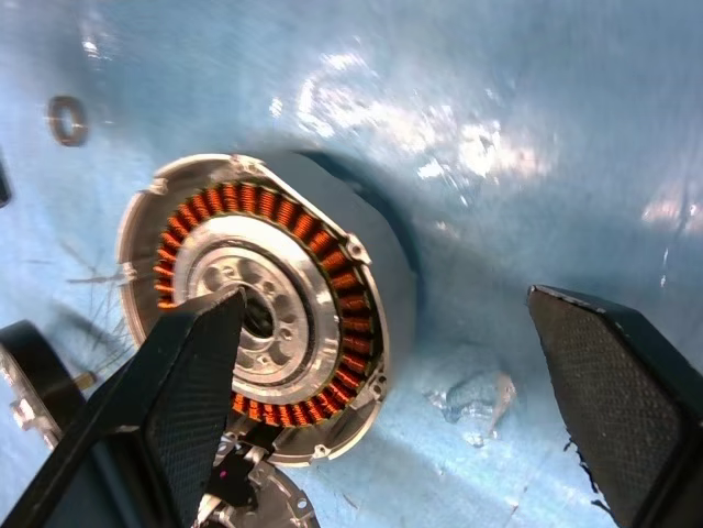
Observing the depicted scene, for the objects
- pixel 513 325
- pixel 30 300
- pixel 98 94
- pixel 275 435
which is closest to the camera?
pixel 513 325

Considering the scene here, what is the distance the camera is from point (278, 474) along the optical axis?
0.438ft

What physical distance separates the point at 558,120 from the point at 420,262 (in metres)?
0.052

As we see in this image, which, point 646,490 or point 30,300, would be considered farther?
point 30,300

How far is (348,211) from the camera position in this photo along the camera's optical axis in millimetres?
112

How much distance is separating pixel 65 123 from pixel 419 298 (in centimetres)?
16.9

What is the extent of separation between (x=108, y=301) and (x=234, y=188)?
0.128 m

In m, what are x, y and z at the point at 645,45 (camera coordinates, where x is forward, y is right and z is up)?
(0.090, 0.062, 0.047)

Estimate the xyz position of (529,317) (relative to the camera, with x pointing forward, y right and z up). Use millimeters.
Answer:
(117, 49, -13)

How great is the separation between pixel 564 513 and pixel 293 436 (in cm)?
8.5

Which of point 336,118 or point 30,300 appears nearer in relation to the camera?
point 336,118

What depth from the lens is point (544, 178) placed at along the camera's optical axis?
0.106 m

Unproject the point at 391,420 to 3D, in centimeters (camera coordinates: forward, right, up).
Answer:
(15.0, 1.4, -5.3)

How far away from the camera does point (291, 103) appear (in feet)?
0.430

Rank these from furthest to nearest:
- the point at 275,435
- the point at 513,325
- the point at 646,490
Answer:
the point at 275,435 > the point at 513,325 > the point at 646,490

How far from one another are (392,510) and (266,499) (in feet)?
0.195

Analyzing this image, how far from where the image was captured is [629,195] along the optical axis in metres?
0.097

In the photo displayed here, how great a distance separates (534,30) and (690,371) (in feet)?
0.261

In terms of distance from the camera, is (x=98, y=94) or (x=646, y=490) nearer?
(x=646, y=490)

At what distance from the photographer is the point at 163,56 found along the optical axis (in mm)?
149

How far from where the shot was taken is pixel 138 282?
0.140 metres

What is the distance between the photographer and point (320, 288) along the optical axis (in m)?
0.111

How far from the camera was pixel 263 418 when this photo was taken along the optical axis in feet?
0.451
